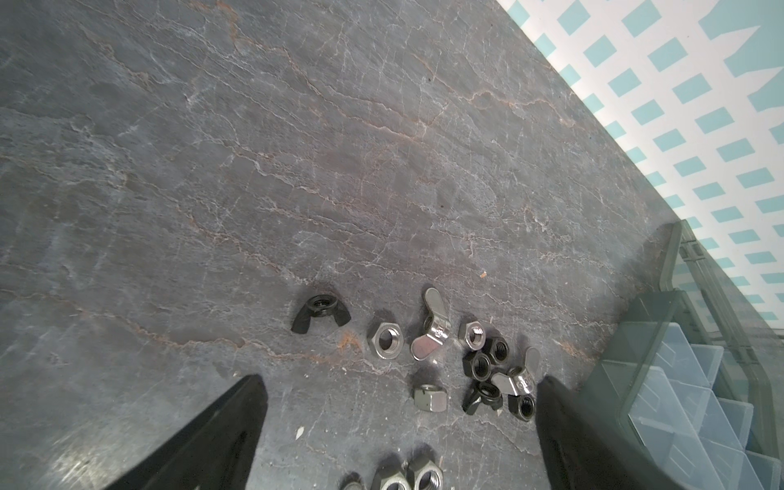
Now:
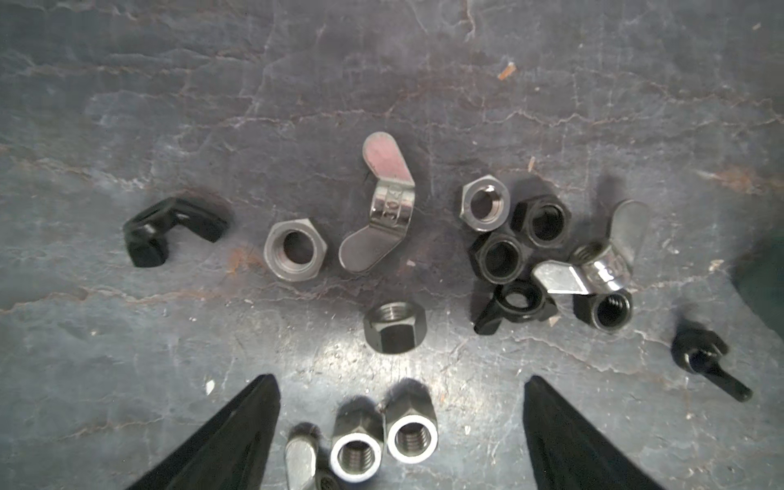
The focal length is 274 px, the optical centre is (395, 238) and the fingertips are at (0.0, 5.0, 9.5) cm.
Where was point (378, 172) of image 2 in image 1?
[432, 308]
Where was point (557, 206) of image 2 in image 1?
[504, 343]
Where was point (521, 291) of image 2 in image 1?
[487, 389]
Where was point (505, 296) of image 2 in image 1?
[481, 389]
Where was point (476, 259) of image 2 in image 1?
[470, 364]
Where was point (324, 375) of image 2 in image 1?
[376, 433]
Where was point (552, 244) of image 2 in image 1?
[501, 363]
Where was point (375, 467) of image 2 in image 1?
out of view
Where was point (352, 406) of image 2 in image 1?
[387, 462]
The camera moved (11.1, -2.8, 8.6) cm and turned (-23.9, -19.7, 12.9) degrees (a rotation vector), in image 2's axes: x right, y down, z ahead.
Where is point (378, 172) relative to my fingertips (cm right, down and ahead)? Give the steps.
In image 1: (432, 308)
Lens distortion: small
With the camera's turn undone = (432, 308) rotated by (23.9, 19.7, -12.9) degrees = (540, 170)
Parallax in x = 540 - 378 = 162 px
Pixels from centre = 540 - 395 = 145 px
Depth = (focal length * move right - pixels from centre * move ahead) / parallax = (274 * 11.1 - 145 * 8.6) / 162 = (3041.4 - 1247) / 162 = 1794.4 / 162 = 11.1 cm
Right of the camera: about -0.7 cm
Down from the camera: about -2.5 cm
Offset = (right, down, depth) - fingertips = (-0.7, -2.5, 11.1) - (0.0, 5.0, 9.5) = (-0.7, -7.5, 1.6) cm
Between the fingers? no
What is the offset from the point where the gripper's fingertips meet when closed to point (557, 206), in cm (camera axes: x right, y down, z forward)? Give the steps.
In image 1: (504, 343)
Lens distortion: small
With the camera's turn undone = (504, 343) rotated by (23.9, 19.7, -12.9) degrees = (638, 191)
Parallax in x = 638 - 557 = 81 px
Pixels from centre = 638 - 395 = 243 px
Depth = (focal length * move right - pixels from centre * move ahead) / parallax = (274 * 11.1 - 243 * 8.6) / 81 = (3041.4 - 2089.8) / 81 = 951.6 / 81 = 11.7 cm
Right of the camera = (x - centre x) * depth / focal length = (557 - 395) * 11.7 / 274 = 6.9 cm
Down from the camera = (y - centre y) * depth / focal length = (206 - 238) * 11.7 / 274 = -1.4 cm
Offset = (right, down, depth) - fingertips = (6.9, -1.4, 11.7) - (0.0, 5.0, 9.5) = (6.9, -6.4, 2.2) cm
Between the fingers? no
